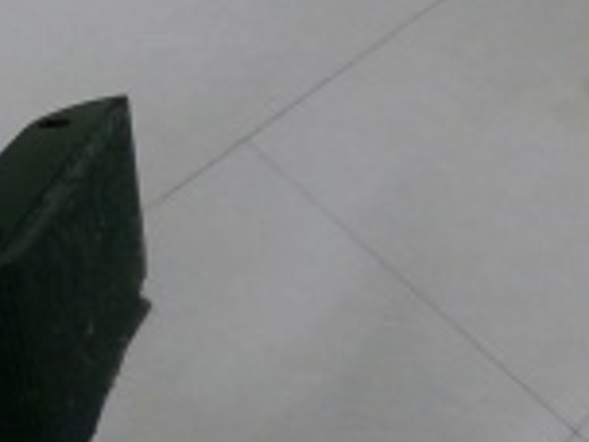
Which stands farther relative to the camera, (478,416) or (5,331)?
(478,416)

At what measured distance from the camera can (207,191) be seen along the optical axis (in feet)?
0.599

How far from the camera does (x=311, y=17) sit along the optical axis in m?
0.211

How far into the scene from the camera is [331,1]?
0.702 feet

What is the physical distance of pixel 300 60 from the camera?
203 millimetres

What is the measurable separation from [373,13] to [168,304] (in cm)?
9.3

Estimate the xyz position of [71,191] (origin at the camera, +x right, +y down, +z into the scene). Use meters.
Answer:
(-0.024, -0.003, 0.091)

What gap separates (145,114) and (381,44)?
6.0 centimetres

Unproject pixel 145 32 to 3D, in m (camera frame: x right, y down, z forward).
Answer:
(-0.036, -0.045, 0.207)

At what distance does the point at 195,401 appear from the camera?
0.157m

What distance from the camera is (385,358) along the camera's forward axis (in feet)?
0.533

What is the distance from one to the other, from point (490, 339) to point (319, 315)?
3.4 cm

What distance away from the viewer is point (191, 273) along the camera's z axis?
0.172 metres

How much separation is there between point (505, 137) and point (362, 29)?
4.6 centimetres

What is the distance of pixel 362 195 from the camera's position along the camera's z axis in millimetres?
182

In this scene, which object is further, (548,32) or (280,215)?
(548,32)

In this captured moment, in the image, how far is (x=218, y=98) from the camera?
0.197m

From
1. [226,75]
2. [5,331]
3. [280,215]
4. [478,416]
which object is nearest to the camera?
[5,331]

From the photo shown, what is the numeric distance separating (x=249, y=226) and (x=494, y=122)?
0.206 ft

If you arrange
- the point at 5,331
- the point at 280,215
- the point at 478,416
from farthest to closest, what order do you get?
the point at 280,215 → the point at 478,416 → the point at 5,331

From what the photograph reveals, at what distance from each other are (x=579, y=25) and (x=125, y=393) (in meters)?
0.142

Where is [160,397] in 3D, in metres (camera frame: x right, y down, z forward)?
(-0.025, 0.033, 0.158)

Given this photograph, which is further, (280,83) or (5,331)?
(280,83)
